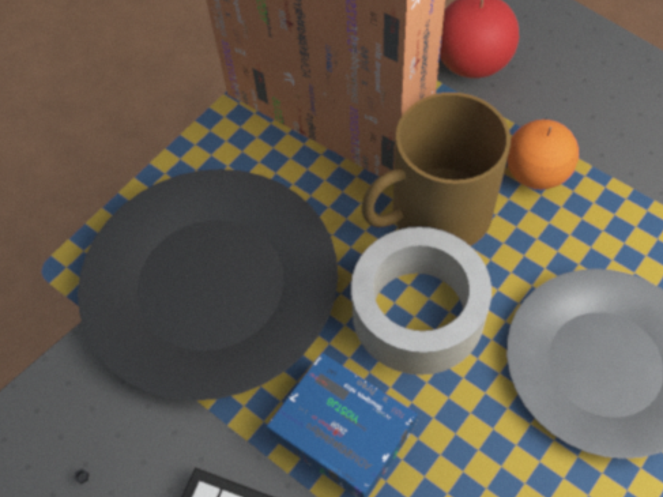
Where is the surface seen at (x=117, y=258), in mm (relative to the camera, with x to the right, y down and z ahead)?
(-185, 8, 714)

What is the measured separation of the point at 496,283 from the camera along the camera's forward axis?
698 mm

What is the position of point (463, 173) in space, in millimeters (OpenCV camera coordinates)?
(121, -68, 751)

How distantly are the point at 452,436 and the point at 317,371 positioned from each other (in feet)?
0.381

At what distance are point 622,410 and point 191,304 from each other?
35.9 cm

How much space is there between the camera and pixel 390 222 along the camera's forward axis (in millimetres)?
701

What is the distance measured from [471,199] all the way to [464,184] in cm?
2.5

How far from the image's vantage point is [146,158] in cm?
158.4

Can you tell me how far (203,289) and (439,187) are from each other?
221 millimetres

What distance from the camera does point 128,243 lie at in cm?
72.1

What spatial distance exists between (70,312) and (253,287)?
32.49 inches

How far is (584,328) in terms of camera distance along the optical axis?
2.198 feet

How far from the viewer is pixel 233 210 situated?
0.737 metres

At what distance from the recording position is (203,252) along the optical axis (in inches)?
28.38

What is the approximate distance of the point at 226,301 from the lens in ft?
2.284

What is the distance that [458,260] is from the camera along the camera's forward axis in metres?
0.656

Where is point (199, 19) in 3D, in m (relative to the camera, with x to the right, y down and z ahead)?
(-0.282, -0.489, 1.761)
